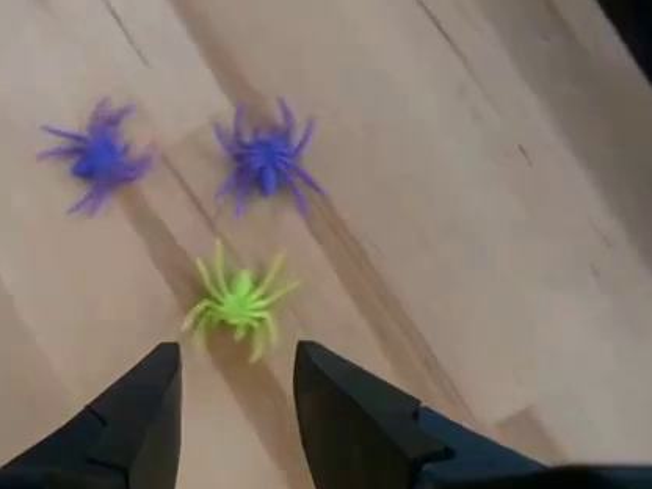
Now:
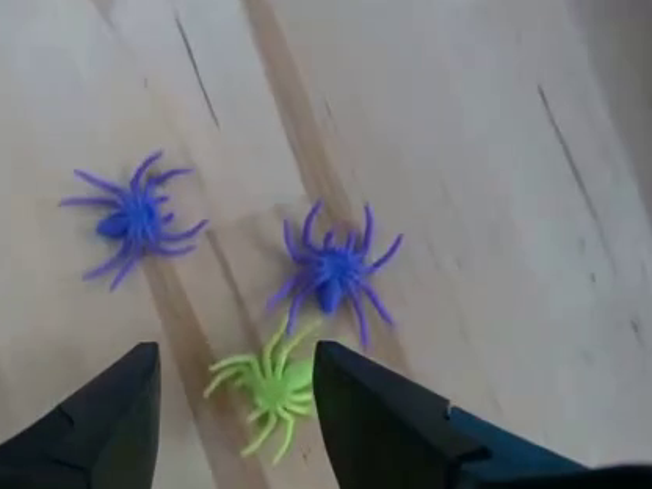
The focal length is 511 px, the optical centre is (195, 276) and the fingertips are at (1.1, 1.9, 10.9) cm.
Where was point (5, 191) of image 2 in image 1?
out of view
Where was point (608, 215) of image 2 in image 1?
[477, 60]
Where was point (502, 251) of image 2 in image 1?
[399, 109]
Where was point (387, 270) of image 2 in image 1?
[310, 148]
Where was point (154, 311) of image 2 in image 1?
[130, 226]
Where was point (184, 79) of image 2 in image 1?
[113, 37]
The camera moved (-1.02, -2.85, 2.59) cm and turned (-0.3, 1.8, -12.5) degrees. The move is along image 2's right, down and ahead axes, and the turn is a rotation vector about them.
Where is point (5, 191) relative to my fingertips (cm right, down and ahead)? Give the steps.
Same point in image 1: out of view, so can't triangulate
Estimated depth ≈ 12.9 cm
Right of the camera = (x - centre x) × depth / focal length = (5 - 195) × 12.9 / 511 = -4.8 cm
Down from the camera = (y - centre y) × depth / focal length = (191 - 276) × 12.9 / 511 = -2.1 cm
Offset = (right, down, depth) - fingertips = (-4.8, -2.1, 12.9) - (1.1, 1.9, 10.9) = (-5.9, -4.0, 2.0) cm
Between the fingers? no
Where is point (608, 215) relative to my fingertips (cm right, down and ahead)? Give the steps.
Same point in image 1: (477, 60)
Lens distortion: small
With the camera's turn undone = (477, 60) rotated by (0.3, -1.8, 12.5) degrees = (496, 124)
Shift in x = 496 - 608 = -112 px
Pixels from centre = 496 - 195 = 301 px
Depth = (focal length × move right - pixels from centre × move ahead) / shift = (511 × (-1.02) - 301 × 2.59) / (-112) = (-521.22 - 779.59) / (-112) = -1300.81 / (-112) = 11.6 cm
Right of the camera = (x - centre x) × depth / focal length = (608 - 195) × 11.6 / 511 = 9.4 cm
Down from the camera = (y - centre y) × depth / focal length = (215 - 276) × 11.6 / 511 = -1.4 cm
Offset = (right, down, depth) - fingertips = (9.4, -1.4, 11.6) - (1.1, 1.9, 10.9) = (8.3, -3.3, 0.7) cm
Between the fingers? no
